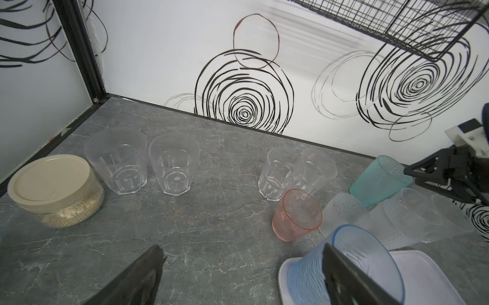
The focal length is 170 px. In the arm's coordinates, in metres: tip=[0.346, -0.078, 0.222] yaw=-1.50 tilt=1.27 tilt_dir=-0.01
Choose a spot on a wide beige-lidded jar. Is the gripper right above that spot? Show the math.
Wide beige-lidded jar: pixel (52, 189)
Where the gripper would land: below the picture
Error right in the picture ≈ -0.216 m
Error up in the picture ≈ 0.101 m
Picture right, in the arm's axes = (cos(yaw), sin(yaw)) = (cos(-1.50), sin(-1.50)) = (0.071, -0.997)
Picture up, in the arm's axes = (-sin(yaw), cos(yaw)) = (0.997, 0.071)
Move = error right × picture right + error up × picture up = -0.216 × (0.071, -0.997) + 0.101 × (0.997, 0.071) = (0.085, 0.223) m
Goal = tip + move = (0.346, -0.078) + (0.085, 0.223) = (0.431, 0.145) m
Length of the move = √(0.085² + 0.223²) = 0.239 m
Lined up (within 0.02 m)? 0.239 ≥ 0.02, so no
